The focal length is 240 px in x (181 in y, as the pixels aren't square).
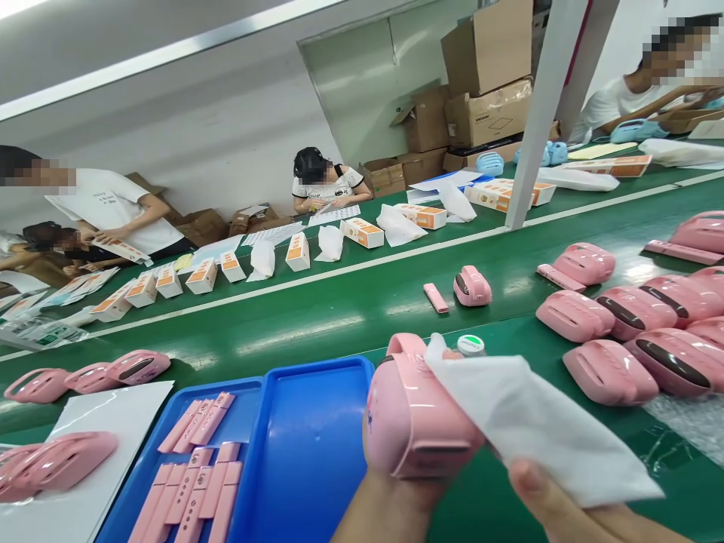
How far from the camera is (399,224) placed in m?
1.011

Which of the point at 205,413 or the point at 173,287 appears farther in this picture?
the point at 173,287

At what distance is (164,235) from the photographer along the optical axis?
1.507m

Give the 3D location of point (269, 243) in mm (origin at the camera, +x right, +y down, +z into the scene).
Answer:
(-448, -178, 1120)

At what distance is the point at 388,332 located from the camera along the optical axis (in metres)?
0.644

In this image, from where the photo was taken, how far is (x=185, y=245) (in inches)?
62.31

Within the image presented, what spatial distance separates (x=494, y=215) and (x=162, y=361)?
1392 mm

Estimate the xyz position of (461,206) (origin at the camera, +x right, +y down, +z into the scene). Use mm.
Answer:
(404, -352, 993)

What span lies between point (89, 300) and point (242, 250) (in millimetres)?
1047

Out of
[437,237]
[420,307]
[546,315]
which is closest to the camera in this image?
[546,315]

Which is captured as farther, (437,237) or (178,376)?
(437,237)

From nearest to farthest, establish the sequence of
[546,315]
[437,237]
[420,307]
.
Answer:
[546,315] < [420,307] < [437,237]

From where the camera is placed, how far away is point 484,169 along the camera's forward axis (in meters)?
1.304

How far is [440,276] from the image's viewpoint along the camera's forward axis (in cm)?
76.3

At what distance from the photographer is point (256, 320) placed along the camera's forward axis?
77.5cm

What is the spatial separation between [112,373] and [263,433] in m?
0.559

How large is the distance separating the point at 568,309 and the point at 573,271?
19.7cm

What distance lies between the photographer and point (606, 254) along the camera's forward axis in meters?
0.570

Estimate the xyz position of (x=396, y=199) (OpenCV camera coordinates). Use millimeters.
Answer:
(424, -1213, 3028)

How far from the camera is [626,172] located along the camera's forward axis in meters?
0.967

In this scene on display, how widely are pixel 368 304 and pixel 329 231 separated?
543 mm

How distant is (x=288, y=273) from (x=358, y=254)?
0.318 meters

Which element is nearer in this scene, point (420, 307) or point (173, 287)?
point (420, 307)
